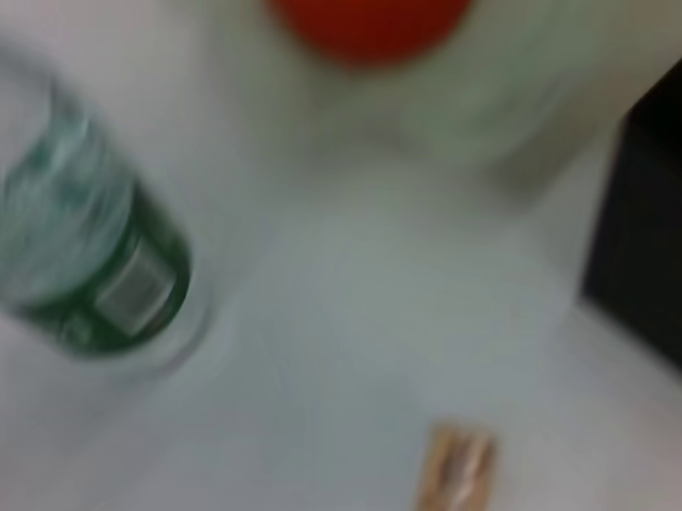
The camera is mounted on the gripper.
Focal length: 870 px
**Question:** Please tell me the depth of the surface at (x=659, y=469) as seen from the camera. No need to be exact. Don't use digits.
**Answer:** twenty-eight centimetres

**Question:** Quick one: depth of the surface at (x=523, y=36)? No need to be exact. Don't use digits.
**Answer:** thirty-five centimetres

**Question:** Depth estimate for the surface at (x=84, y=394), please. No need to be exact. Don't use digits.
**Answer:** thirty-three centimetres

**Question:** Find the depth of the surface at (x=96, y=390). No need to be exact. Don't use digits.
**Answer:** thirty-three centimetres

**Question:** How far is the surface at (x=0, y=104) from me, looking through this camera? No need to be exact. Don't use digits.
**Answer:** twenty-two centimetres

